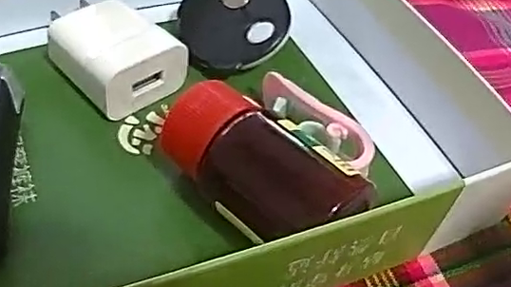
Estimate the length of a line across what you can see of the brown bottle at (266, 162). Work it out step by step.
Actual size ~ 2.7 cm
Opposite edges: (228, 220), (288, 131)
Apparent size = sqrt((288 - 228)**2 + (220 - 131)**2) = 107 px
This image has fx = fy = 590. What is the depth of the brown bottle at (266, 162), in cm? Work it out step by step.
Distance = focal length * actual size / apparent size = 590 * 2.7 / 107 = 14.9 cm
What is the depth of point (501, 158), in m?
0.171
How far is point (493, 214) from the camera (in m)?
0.171
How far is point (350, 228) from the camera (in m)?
0.129
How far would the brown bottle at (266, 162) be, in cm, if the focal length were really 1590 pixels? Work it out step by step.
Distance = focal length * actual size / apparent size = 1590 * 2.7 / 107 = 40.1 cm
